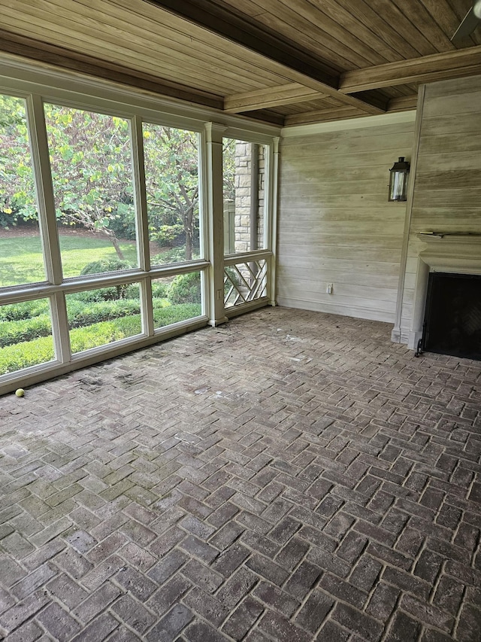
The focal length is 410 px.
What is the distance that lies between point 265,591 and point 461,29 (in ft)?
9.70

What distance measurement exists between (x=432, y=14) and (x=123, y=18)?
2.05 metres

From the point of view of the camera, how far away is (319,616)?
1.65 metres

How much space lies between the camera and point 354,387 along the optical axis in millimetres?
3719

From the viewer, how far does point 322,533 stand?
2.08 m

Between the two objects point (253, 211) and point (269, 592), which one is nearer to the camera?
point (269, 592)

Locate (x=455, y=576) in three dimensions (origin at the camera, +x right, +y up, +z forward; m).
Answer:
(0.95, -1.13, 1.83)

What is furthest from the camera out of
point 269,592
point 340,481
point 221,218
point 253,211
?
point 253,211

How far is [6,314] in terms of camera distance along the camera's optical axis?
3.54m

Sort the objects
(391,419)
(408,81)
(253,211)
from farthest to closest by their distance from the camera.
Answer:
(253,211) → (408,81) → (391,419)

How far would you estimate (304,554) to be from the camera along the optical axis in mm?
1948

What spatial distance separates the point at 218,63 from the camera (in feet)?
11.8

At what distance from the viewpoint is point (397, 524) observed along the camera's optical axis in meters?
2.12

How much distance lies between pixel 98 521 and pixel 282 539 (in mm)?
959

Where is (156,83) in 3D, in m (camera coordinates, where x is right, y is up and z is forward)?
(-0.84, 2.39, 4.14)

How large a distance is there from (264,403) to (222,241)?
281 cm

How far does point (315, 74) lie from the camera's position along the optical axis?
3646 mm

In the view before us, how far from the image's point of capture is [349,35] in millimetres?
3068

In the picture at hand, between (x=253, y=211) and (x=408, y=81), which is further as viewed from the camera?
(x=253, y=211)

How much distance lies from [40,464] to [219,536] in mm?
1308

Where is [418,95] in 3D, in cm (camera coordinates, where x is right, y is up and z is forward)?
(184, 233, 426)

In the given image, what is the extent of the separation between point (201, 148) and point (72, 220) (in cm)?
202

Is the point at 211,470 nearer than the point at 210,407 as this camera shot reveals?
Yes
